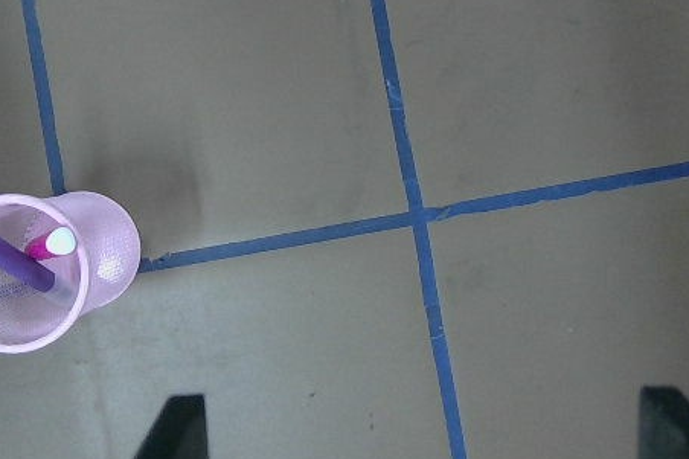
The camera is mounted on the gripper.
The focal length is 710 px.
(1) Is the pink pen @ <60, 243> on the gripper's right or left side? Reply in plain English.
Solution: To center on the pink pen @ <60, 243>, the arm must translate left.
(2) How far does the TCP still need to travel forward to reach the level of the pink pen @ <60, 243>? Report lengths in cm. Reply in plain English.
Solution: For the fingertips to be even with the pink pen @ <60, 243>, the arm must advance 22.7 cm.
